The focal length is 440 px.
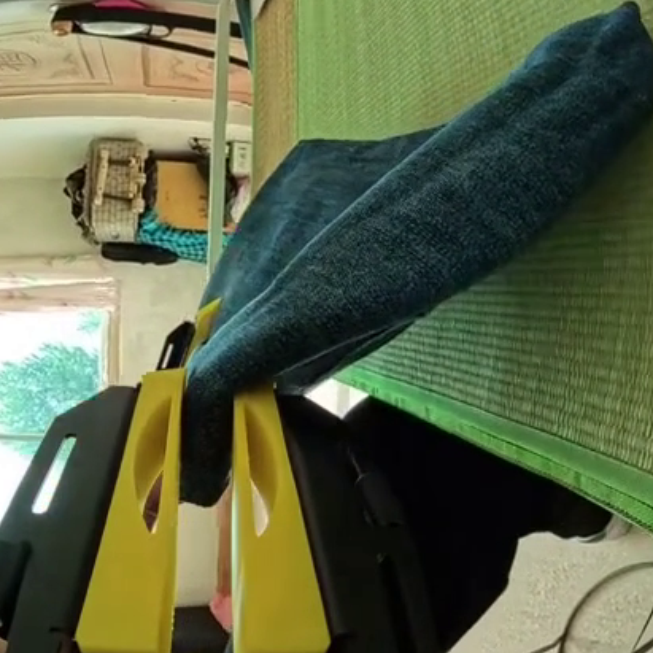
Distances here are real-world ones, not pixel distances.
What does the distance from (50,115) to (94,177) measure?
455mm

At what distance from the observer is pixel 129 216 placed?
2409 millimetres

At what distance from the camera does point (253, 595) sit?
0.203 ft

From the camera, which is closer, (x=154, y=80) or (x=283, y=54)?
(x=283, y=54)

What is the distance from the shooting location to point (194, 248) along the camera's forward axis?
9.444ft

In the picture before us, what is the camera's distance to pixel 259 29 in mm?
1060

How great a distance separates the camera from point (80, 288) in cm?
297.2

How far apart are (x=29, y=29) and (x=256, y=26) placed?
36.23 inches

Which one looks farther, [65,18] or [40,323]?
[40,323]

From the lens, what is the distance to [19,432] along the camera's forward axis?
2.975 meters

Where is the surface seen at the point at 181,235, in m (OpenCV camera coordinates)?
(-0.906, -0.602, 2.758)

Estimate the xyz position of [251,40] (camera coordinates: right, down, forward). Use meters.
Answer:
(-0.159, -0.798, 1.112)

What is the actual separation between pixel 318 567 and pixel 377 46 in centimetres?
65.8

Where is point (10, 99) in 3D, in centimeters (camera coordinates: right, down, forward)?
(-153.8, -126.9, 178.6)

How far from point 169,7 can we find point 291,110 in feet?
2.628

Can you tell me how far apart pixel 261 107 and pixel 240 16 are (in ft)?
1.153

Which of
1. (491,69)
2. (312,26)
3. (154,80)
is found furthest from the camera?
(154,80)

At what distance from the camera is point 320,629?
5.9cm

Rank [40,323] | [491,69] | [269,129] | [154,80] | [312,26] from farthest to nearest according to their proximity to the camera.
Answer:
[40,323], [154,80], [269,129], [312,26], [491,69]

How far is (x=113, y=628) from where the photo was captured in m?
0.051

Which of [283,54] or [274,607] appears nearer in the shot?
[274,607]

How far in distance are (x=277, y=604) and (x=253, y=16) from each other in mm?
1378

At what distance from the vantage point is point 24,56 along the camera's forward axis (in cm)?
139.9
